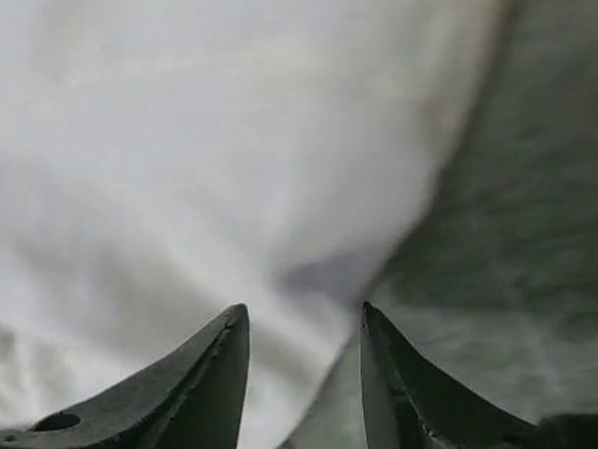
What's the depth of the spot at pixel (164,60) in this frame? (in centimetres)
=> 14.5 centimeters
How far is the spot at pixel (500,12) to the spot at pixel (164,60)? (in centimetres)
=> 8.0 centimeters
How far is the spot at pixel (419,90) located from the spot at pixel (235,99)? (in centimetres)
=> 4.6 centimeters
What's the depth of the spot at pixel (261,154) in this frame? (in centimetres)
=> 14.8 centimeters
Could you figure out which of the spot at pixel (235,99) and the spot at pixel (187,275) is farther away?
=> The spot at pixel (187,275)
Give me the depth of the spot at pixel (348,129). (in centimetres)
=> 13.7 centimeters
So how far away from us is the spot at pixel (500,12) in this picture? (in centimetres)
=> 11.3 centimeters
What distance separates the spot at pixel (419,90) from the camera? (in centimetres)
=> 12.6 centimeters
